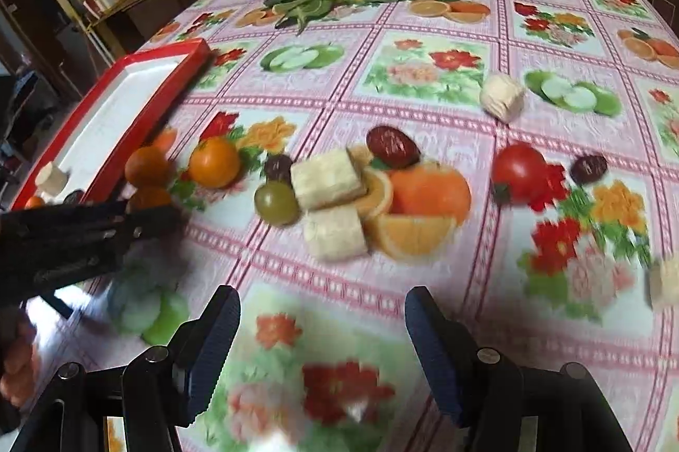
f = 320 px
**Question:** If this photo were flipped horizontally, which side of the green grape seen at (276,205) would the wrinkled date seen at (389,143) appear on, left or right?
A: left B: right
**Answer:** A

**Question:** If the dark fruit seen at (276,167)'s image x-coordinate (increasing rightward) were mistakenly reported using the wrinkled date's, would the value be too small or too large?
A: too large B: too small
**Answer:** A

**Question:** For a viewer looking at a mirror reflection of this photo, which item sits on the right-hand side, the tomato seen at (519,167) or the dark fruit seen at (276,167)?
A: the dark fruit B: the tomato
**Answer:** A

